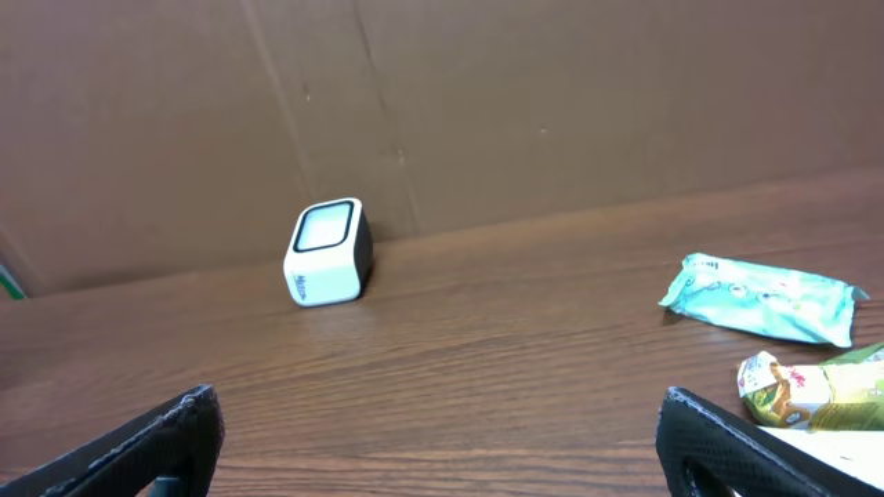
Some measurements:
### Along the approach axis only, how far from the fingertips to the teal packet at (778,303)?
203 mm in the pointing direction.

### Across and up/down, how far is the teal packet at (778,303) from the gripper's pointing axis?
You'd move 243 mm to the right and 98 mm down.

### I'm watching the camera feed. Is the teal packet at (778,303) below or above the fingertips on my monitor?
The teal packet at (778,303) appears above the fingertips in the picture.

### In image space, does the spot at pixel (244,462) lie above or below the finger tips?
The spot at pixel (244,462) appears below the finger tips in the picture.

